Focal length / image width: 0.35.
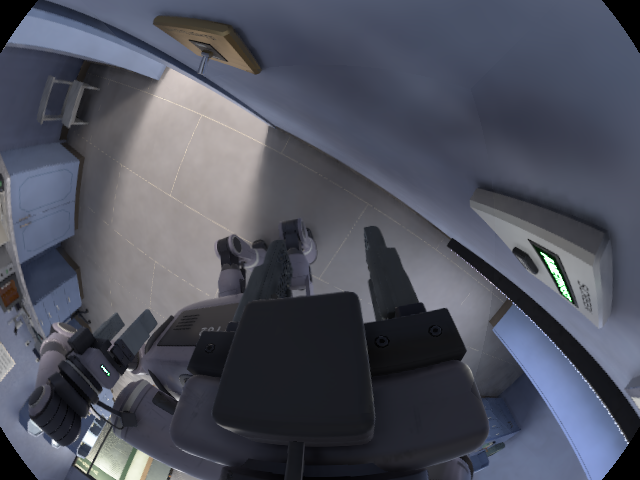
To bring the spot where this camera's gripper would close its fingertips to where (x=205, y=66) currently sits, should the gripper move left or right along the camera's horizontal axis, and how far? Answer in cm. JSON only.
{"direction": "left", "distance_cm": 10.6}

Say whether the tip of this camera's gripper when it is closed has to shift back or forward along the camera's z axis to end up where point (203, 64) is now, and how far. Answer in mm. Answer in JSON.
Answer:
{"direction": "back", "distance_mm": 24}

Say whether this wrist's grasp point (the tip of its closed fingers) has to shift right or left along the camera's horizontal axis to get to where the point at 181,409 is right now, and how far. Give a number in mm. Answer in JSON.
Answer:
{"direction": "left", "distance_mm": 48}

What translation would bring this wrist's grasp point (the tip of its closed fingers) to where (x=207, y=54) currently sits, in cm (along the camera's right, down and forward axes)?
(-10.1, -16.6, -3.1)

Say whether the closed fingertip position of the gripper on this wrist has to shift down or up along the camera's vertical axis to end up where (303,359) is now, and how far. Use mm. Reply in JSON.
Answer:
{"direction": "down", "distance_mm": 17}

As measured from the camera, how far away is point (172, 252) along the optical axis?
4.724ft

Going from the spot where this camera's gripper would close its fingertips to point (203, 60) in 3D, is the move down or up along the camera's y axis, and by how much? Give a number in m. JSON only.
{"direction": "up", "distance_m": 0.164}

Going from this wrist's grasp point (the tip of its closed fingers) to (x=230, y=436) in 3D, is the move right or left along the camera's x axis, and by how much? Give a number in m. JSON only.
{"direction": "left", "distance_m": 0.029}

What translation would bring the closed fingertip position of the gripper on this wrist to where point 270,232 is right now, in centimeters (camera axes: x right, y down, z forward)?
(-31.6, -5.4, 122.5)

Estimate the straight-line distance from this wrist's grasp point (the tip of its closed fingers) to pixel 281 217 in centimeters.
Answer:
122.4

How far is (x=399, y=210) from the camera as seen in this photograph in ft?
4.356

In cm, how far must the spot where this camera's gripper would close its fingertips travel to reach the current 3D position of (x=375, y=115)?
11.6

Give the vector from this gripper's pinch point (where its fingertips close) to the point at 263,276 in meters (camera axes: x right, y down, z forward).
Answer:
(-0.035, 0.013, -0.039)

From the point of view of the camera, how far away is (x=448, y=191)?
24.4 centimetres

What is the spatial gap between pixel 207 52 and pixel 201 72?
0.020 metres

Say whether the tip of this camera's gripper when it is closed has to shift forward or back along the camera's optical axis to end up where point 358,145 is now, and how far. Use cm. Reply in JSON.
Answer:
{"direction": "forward", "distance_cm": 19.3}

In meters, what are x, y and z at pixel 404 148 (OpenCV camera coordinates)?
(0.086, -0.093, 0.202)

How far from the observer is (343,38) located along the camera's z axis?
72 mm
